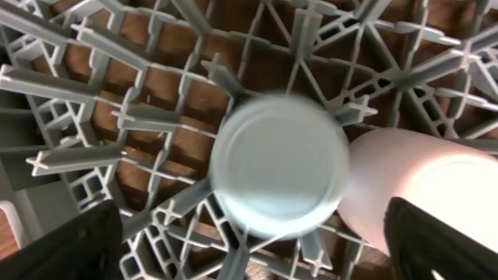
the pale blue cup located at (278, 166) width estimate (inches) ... 2.4
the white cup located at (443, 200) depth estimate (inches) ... 4.8
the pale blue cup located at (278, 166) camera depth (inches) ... 5.3
